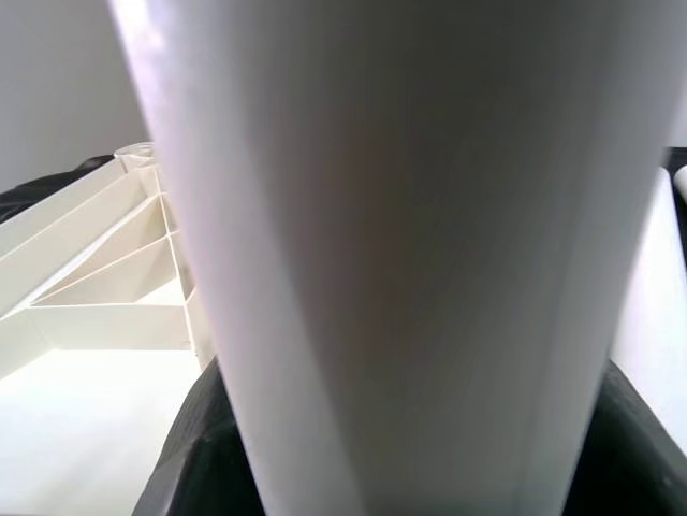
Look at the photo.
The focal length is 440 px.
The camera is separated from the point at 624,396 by 6.4 centimeters.
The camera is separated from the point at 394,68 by 3.8 centimeters.
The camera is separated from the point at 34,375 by 20.8 centimeters.
